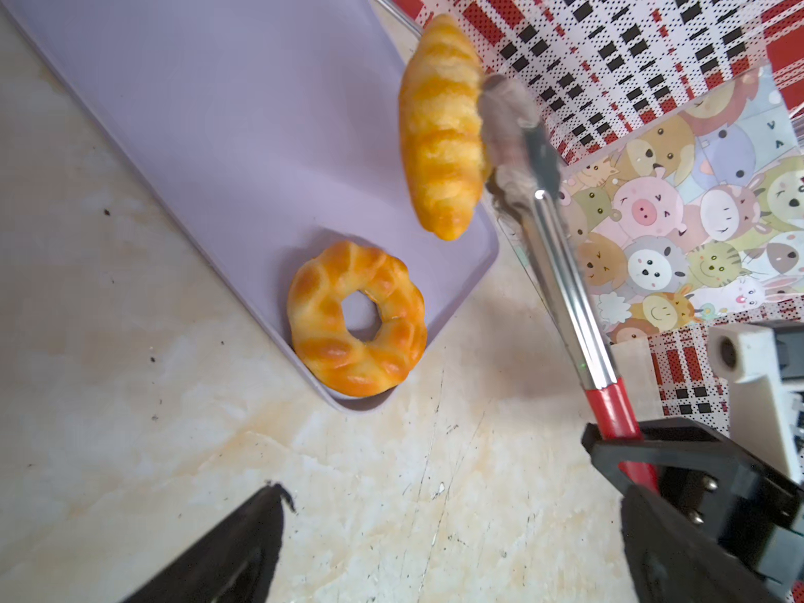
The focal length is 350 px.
<question>Is the doughnut seen at column 357, row 367 less than 19 cm in width? (yes/no)</question>
<answer>yes</answer>
<question>To sit in the horizontal centre of the image, should the tray seen at column 240, row 96 move right or left?</question>
<answer>right</answer>
<question>For moving the doughnut seen at column 357, row 367 to the tray seen at column 240, row 96, state the direction in the image: up or down.</question>
<answer>up</answer>
